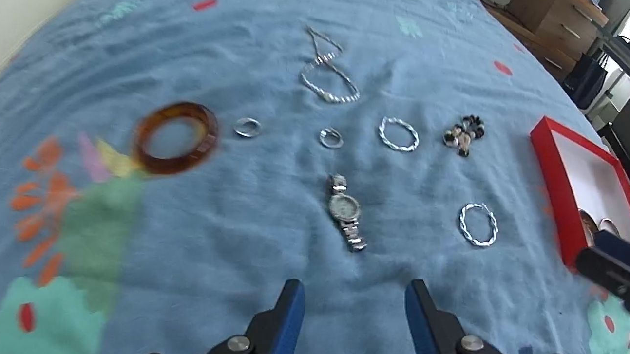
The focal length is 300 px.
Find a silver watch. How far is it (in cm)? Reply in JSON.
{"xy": [344, 209], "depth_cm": 22.3}
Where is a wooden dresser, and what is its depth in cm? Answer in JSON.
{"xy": [547, 13], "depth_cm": 117.5}
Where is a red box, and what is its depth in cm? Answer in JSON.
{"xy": [582, 176], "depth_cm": 35.7}
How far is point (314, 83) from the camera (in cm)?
28.5
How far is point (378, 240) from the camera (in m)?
0.22
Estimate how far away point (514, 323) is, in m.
0.21
